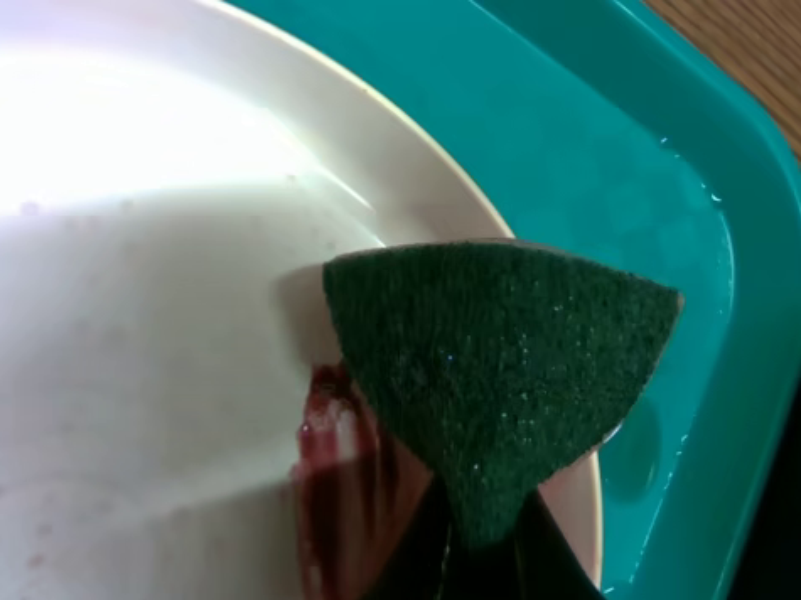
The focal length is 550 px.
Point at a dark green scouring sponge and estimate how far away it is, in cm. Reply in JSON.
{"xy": [505, 336], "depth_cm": 7.9}
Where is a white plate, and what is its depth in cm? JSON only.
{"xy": [177, 159], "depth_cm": 9.4}
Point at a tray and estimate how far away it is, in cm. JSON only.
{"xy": [624, 154], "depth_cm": 13.7}
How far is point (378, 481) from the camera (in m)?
0.103
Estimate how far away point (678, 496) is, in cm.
13.5
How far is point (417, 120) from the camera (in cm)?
11.9
